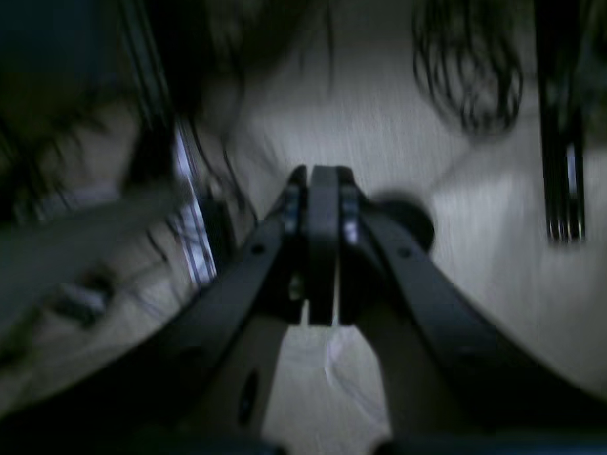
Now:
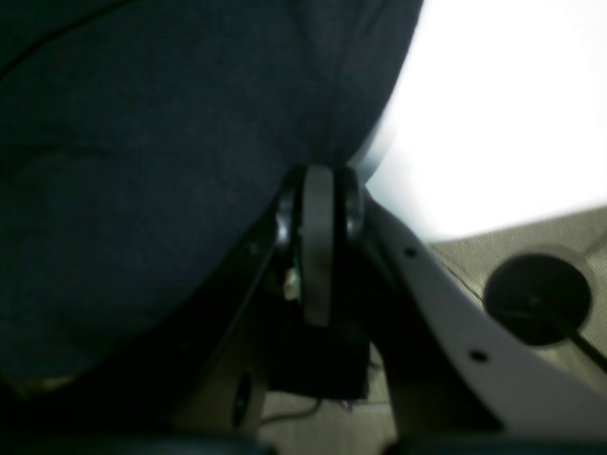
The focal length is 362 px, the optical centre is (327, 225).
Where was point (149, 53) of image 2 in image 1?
out of view
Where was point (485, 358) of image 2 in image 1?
on the gripper
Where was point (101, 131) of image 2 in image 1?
out of view
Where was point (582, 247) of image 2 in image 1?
[427, 183]
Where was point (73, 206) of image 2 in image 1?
out of view
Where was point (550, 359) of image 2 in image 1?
hidden
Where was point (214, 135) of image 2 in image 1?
out of view
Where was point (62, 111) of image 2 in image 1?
out of view
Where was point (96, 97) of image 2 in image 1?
out of view
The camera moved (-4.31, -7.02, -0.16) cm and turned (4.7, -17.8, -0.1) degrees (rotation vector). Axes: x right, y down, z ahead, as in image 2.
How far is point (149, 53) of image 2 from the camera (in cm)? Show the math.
Match in image 1: out of view, so can't triangulate
Depth by eye ≈ 16.3 cm
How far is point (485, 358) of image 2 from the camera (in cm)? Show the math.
Match in image 1: it moves with the camera, so can't triangulate
Depth by eye ≈ 5.6 cm
